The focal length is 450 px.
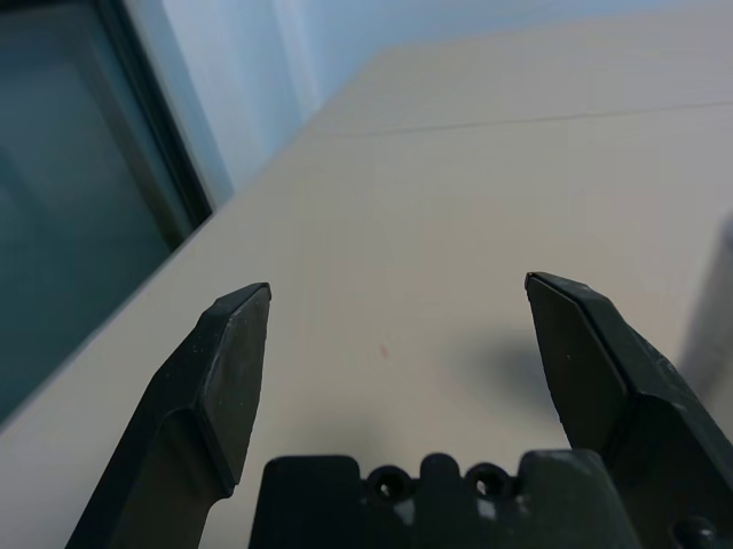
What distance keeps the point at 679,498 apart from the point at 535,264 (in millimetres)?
244

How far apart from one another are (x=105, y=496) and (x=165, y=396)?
0.018 m

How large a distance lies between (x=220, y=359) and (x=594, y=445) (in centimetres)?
7.5

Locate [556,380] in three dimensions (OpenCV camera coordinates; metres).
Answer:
(0.044, 0.025, 0.105)

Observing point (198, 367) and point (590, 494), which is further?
point (198, 367)

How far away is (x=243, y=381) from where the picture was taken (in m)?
0.100

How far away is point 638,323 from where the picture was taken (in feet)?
0.805

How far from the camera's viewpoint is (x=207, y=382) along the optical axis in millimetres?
82

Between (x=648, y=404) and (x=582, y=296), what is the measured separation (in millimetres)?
29

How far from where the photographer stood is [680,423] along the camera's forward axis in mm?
70

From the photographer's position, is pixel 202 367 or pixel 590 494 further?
pixel 202 367

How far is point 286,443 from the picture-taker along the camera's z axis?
0.223 meters

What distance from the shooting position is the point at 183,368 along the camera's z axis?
0.279ft

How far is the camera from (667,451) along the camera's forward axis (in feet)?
0.239

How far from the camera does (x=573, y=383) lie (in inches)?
3.82

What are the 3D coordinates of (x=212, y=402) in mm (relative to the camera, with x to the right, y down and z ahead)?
(-29, 23, 82)

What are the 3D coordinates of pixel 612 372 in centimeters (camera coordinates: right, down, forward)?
(4.5, 1.8, 8.3)

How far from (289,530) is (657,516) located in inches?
2.39

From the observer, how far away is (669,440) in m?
0.072
